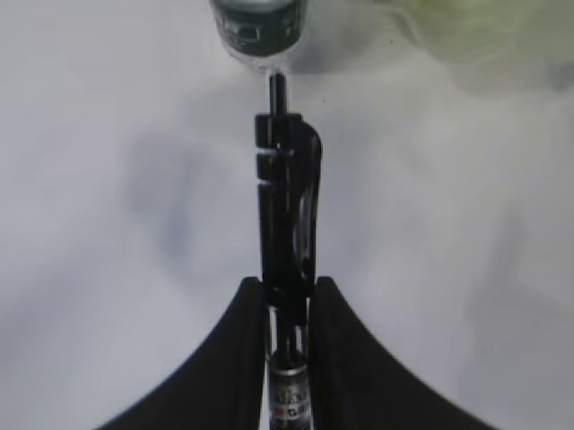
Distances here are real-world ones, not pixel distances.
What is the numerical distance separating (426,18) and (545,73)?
0.09 meters

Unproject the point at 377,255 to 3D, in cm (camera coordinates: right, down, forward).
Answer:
(6.0, 4.0, 30.1)

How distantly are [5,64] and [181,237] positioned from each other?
0.18m

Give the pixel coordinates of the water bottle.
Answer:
(261, 27)

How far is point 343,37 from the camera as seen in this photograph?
1.046 ft

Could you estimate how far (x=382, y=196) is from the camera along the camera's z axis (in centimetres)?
30.6

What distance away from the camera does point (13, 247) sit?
0.30 meters

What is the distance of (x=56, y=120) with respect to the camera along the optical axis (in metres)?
0.31

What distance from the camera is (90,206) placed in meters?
0.31

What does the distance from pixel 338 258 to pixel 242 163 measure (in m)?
0.09

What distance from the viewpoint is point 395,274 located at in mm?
299

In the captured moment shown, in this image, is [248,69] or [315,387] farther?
[248,69]

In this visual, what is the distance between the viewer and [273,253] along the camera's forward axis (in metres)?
0.10

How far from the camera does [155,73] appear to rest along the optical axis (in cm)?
31.7

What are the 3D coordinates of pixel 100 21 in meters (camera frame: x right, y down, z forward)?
(-0.136, -0.128, 0.322)

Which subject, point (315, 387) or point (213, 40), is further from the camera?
point (213, 40)

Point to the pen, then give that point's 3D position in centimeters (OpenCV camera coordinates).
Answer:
(285, 206), at (-0.1, 0.2, 9.9)

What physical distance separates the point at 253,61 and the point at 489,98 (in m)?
0.17
